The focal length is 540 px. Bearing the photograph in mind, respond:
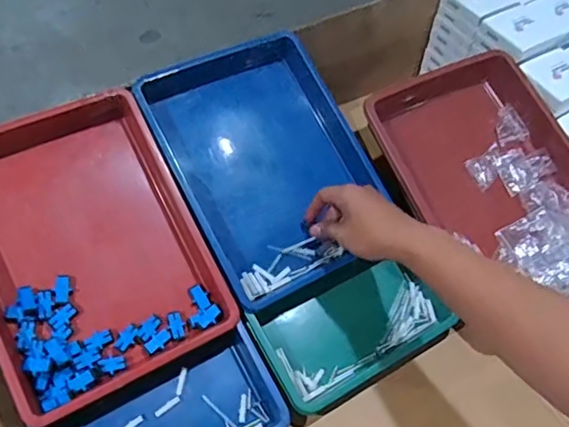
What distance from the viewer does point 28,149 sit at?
61.3 cm

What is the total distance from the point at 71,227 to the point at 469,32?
2.113 ft

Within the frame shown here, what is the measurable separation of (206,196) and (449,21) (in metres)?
0.493

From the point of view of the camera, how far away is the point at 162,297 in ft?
2.022

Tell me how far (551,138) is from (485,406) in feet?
1.276

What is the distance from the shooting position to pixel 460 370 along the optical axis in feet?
2.088

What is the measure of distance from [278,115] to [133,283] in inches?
11.47

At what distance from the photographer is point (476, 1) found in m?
0.833

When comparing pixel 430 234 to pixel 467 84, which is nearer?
pixel 430 234

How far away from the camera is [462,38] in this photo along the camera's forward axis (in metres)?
0.851

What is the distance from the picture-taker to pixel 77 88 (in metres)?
2.013

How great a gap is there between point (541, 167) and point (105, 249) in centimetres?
60.2

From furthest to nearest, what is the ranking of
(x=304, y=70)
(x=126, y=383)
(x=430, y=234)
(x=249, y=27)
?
(x=249, y=27)
(x=304, y=70)
(x=126, y=383)
(x=430, y=234)

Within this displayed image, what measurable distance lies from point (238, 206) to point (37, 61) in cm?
184.0

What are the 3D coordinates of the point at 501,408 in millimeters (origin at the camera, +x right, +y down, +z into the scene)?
(246, 222, 617)

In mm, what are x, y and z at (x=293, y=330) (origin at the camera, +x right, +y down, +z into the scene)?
(10, 140, 648)

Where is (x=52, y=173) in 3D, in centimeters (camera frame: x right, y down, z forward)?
(-26.9, -4.7, 62.0)

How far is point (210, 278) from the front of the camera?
0.619 meters

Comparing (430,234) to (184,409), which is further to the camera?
(184,409)

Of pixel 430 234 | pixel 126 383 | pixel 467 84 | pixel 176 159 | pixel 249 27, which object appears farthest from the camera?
pixel 249 27

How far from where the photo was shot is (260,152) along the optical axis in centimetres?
71.3

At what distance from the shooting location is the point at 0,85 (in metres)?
1.996

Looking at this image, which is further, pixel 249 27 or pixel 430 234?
pixel 249 27
